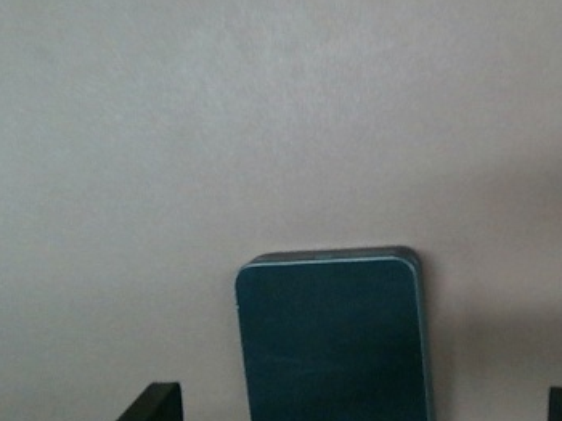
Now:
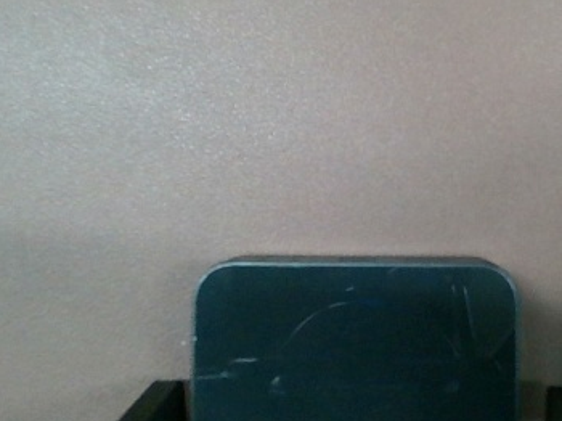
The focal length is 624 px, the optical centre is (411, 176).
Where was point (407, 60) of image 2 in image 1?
out of view
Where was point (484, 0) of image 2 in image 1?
out of view
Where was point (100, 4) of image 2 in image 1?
out of view
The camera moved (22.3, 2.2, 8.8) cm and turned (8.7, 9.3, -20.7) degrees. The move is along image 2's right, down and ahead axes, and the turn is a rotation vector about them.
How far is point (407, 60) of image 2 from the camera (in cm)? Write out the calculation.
Match in image 1: out of view, so can't triangulate
Depth ≈ 15.6 cm
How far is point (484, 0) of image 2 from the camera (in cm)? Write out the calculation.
Match in image 1: out of view, so can't triangulate
Depth ≈ 15.7 cm
